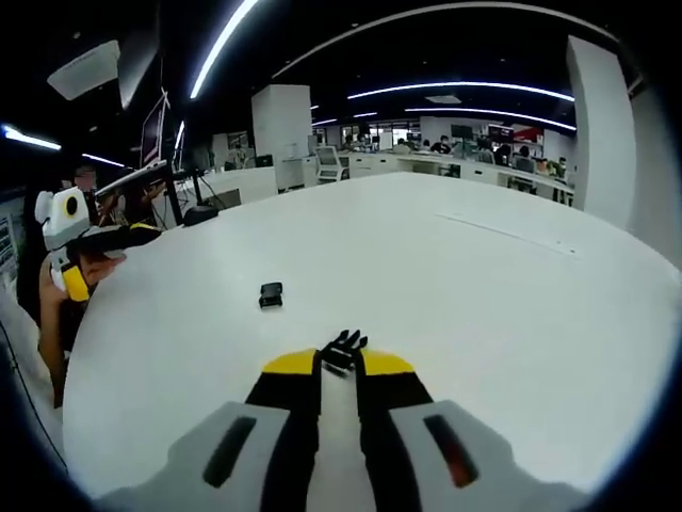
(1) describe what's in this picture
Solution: A fisheye view from a gripper with black and yellow fingers holding a small black part over a white table, with another small black part lying on the table, a second gripper held by a hand at the left, and an office with desks and people behind.
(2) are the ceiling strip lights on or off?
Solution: They're on.
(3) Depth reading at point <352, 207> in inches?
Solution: 17 inches
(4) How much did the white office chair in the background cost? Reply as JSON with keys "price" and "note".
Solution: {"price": null, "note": "can't tell the chair's price from a photo"}
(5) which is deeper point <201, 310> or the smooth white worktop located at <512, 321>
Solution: point <201, 310>
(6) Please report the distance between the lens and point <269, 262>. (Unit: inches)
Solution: 10 inches
